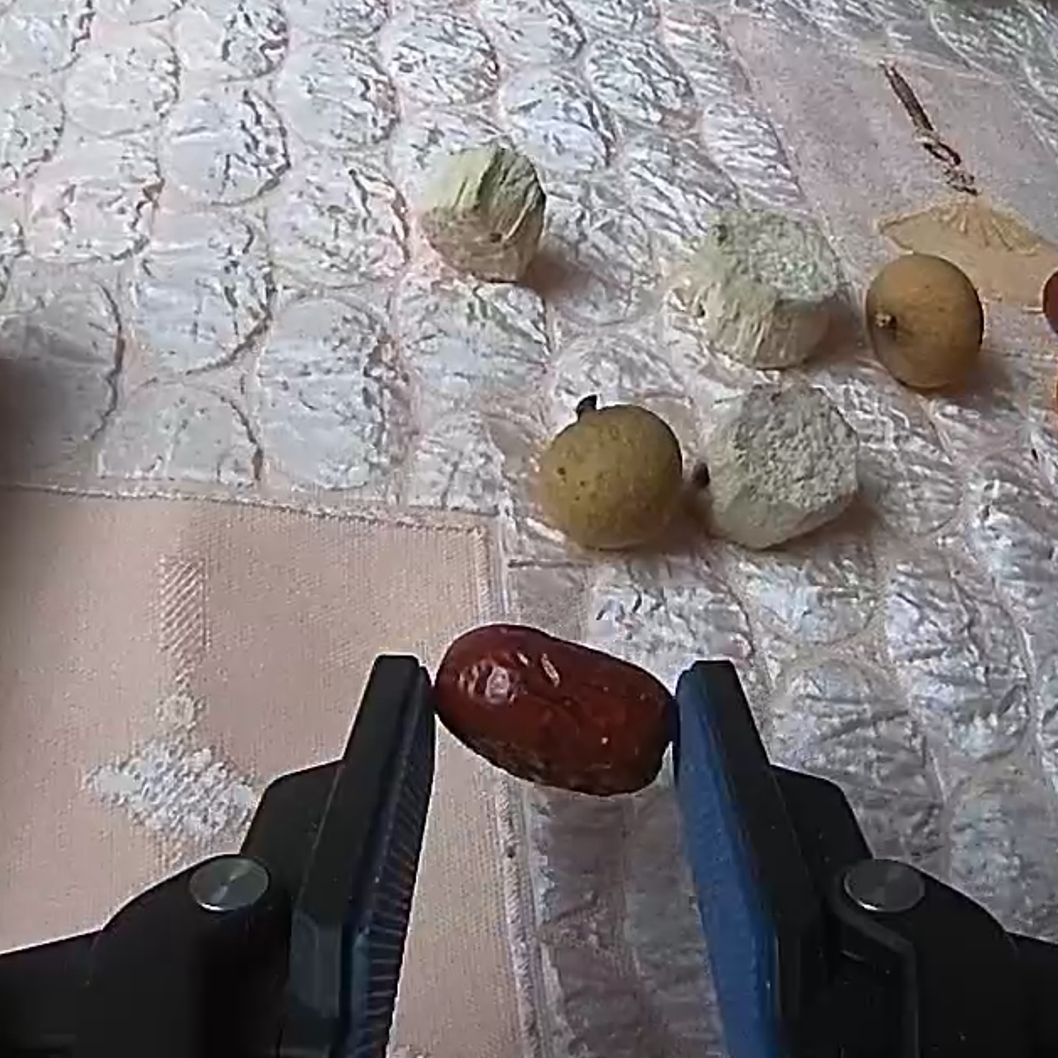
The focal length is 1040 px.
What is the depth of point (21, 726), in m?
0.139
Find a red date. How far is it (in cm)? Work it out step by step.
Location: (556, 711)
Edge pixels: (528, 778), (574, 644)
Size in pixels = √((574 − 528)² + (778 − 644)²) = 142 px
True size ≈ 1.7 cm
Depth = focal length × true size ÷ size in pixels = 1040 × 1.7 ÷ 142 = 12.5 cm
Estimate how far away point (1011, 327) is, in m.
0.237
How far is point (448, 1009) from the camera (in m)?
0.129
